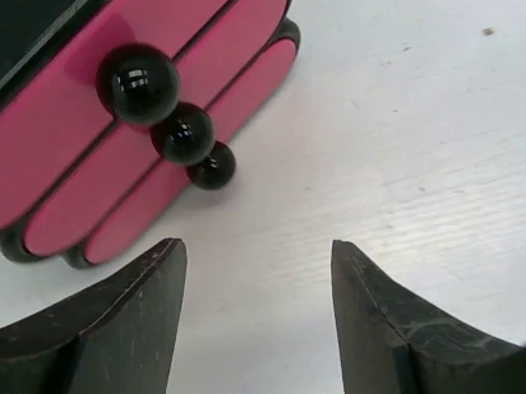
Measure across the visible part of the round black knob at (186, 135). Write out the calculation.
Actual size ≈ 3.1 cm
Edges: (162, 156), (208, 116)
Apparent size = sqrt((208 - 162)^2 + (156 - 116)^2) = 61 px
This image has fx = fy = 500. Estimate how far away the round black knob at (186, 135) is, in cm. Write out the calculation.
Depth = focal length * actual size / apparent size = 500 * 3.1 / 61 = 25.4 cm
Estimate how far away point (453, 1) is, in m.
0.343
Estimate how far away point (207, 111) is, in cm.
28.2
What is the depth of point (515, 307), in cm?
30.0
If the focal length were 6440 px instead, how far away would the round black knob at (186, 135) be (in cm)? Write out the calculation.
Depth = focal length * actual size / apparent size = 6440 * 3.1 / 61 = 327.3 cm
